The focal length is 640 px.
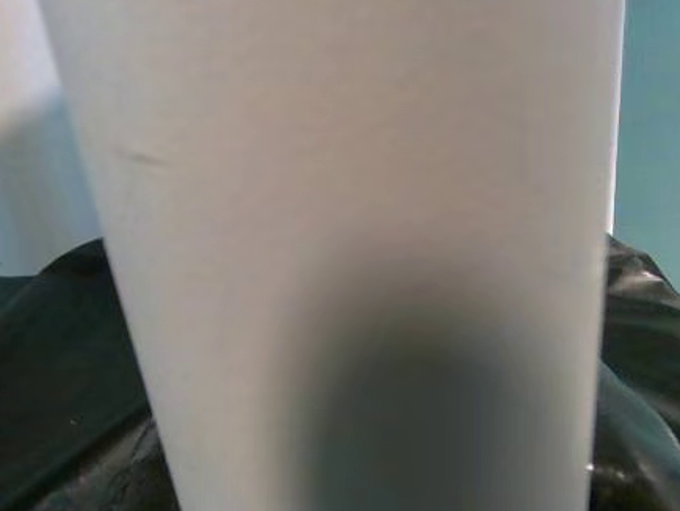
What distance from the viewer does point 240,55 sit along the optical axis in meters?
0.043

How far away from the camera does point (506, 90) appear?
0.156 ft

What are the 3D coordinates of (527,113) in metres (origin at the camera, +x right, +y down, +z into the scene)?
(0.014, -0.011, 0.049)

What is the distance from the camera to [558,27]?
0.047 metres

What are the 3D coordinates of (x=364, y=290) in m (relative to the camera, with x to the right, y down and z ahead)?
(0.002, 0.003, 0.052)

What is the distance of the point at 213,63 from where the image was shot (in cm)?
4.4

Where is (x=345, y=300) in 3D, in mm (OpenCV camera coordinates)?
(0, 4, 52)

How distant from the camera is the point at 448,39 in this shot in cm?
4.5

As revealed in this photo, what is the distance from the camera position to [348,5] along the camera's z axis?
43 millimetres

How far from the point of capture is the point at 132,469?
0.066m

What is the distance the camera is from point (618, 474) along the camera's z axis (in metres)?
0.063

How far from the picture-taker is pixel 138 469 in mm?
65
